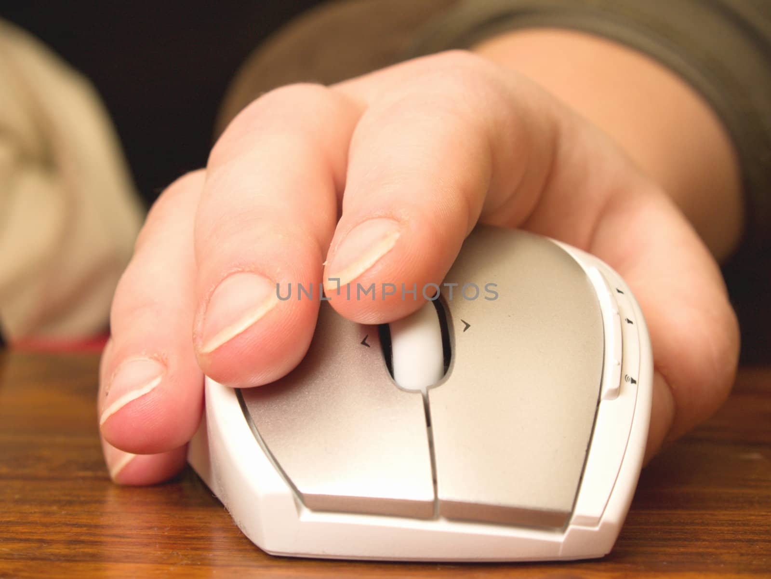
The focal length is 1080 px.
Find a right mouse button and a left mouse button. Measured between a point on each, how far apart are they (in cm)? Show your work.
Right mouse button: at (516, 383), depth ≈ 15.3 cm
Left mouse button: at (345, 426), depth ≈ 14.9 cm
Offset in the image plane ≈ 2.5 cm
Depth offset = 15.3 - 14.9 = 0.4 cm
Total distance = √(offset in the image plane² + depth offset²) = √(2.5² + 0.4²) = 2.5 cm
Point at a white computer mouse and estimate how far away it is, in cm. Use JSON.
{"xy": [451, 419], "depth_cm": 14.8}
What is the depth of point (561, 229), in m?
0.216
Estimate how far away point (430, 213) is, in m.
0.153
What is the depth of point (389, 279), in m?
0.149
